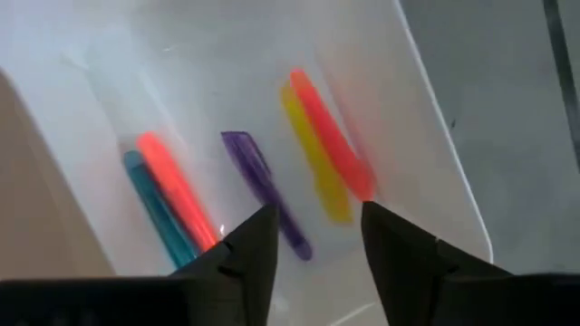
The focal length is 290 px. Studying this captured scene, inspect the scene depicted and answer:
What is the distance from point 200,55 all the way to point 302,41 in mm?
58

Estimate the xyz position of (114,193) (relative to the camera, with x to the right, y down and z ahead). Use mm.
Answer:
(-100, 16, 161)

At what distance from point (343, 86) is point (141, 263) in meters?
0.153

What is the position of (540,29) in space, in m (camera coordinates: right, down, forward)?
(0.171, -0.094, 0.203)

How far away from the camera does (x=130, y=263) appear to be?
0.164m

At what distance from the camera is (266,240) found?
8.0 cm

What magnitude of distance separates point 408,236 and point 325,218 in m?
0.104

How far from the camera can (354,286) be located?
181 mm

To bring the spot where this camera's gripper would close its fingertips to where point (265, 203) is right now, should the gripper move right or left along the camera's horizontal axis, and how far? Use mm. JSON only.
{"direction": "left", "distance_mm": 28}

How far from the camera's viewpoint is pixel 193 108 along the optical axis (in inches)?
6.52

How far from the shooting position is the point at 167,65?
0.529 feet

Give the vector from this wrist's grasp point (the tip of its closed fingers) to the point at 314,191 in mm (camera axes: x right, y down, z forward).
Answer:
(2, -2, 67)

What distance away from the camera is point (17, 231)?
15.4 cm

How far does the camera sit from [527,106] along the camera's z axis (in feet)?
0.667

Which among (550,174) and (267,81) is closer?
(267,81)

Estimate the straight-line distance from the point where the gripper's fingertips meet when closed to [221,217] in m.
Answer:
0.080

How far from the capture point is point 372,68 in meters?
0.173

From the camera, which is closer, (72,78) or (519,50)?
(72,78)

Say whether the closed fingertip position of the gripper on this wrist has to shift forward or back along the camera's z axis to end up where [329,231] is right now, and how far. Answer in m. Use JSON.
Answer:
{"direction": "forward", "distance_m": 0.069}

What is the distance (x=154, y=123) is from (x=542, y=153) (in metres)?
0.257

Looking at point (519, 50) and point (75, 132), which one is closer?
point (75, 132)

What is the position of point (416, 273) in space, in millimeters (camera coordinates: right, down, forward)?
(28, 25, 66)

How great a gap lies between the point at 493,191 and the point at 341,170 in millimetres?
111

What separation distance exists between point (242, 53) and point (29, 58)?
0.110 m

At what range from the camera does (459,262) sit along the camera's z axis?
0.063m
